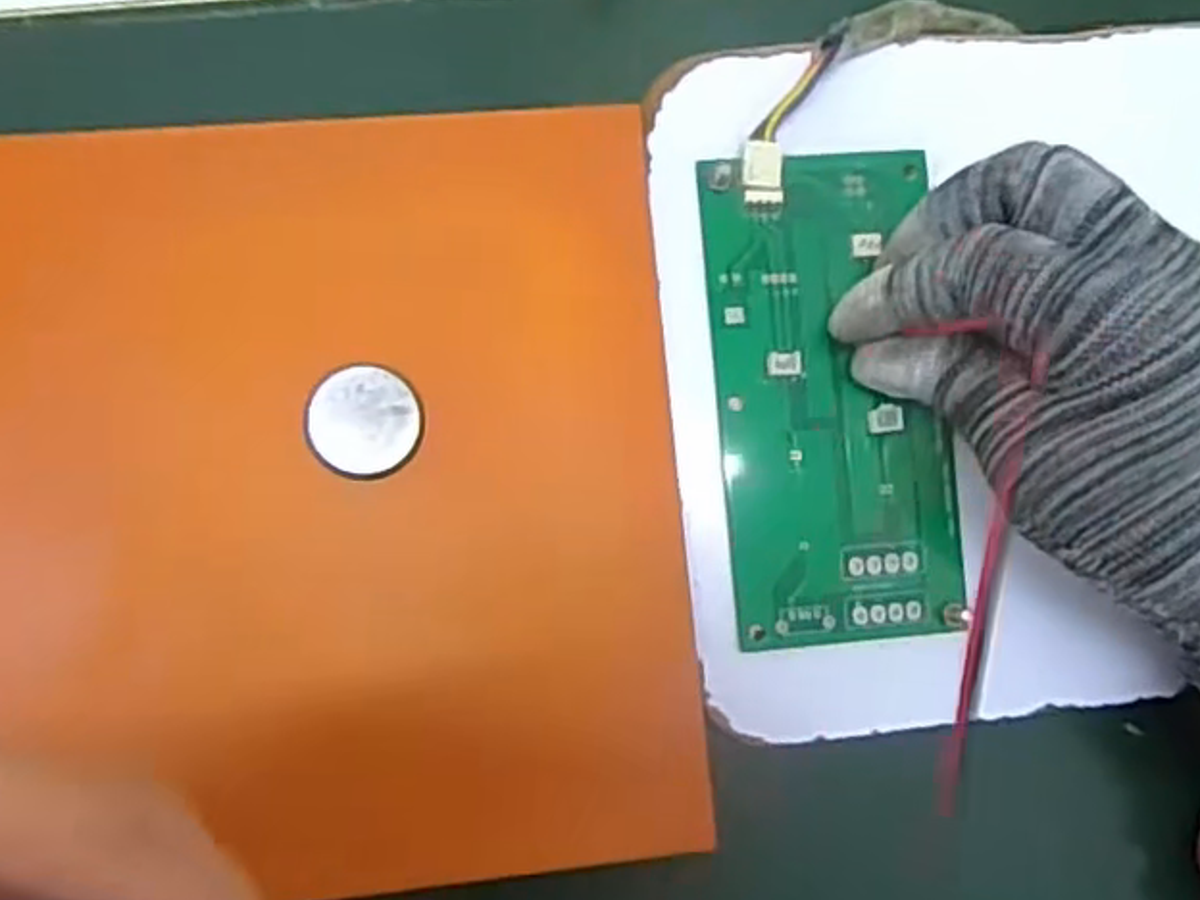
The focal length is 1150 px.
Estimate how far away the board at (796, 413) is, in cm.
31.6
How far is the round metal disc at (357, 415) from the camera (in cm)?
29.6
